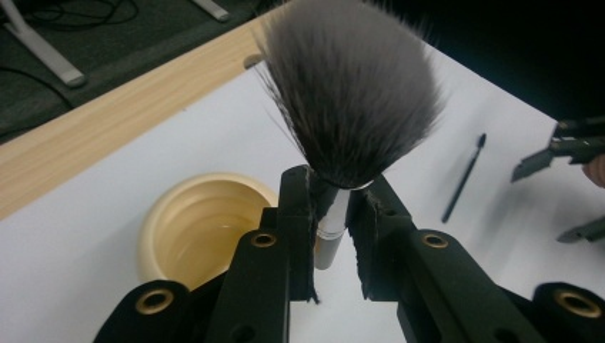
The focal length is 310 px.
(1) Where along the depth axis is the point at <89, 205>, counting from the camera? Roughly is fine.
Solution: 285 mm
(2) How far is the makeup brush at <353, 93> to the point at <110, 89>? Roughly is fine.
Solution: 1349 mm
(3) What's the z-distance of the point at <110, 89> from the camera? Roughly is fine.
Solution: 1162 mm
(4) Give the depth of the makeup brush at <353, 93> relative to the camera. Roughly is fine.
Solution: 68 mm
